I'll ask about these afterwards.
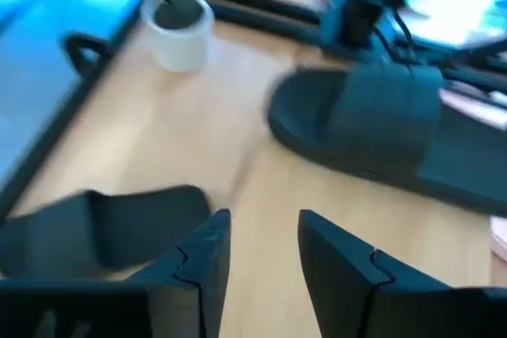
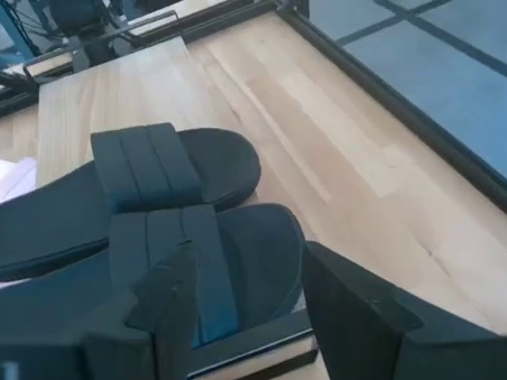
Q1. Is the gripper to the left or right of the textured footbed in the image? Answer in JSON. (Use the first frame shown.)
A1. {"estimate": "left"}

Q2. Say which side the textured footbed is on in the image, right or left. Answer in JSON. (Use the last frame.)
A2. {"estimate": "left"}

